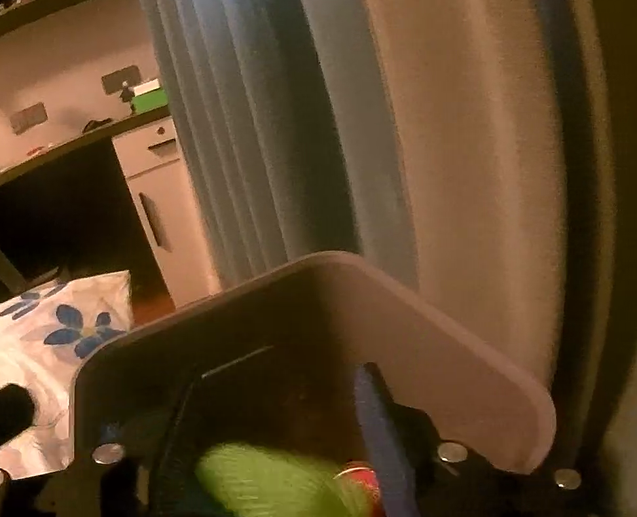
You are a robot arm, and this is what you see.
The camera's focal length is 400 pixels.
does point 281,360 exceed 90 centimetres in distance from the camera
no
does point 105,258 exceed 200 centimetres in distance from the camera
no
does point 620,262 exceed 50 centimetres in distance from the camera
no
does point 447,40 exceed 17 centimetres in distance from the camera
yes
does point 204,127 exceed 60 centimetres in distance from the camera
yes
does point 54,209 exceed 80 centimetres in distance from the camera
yes
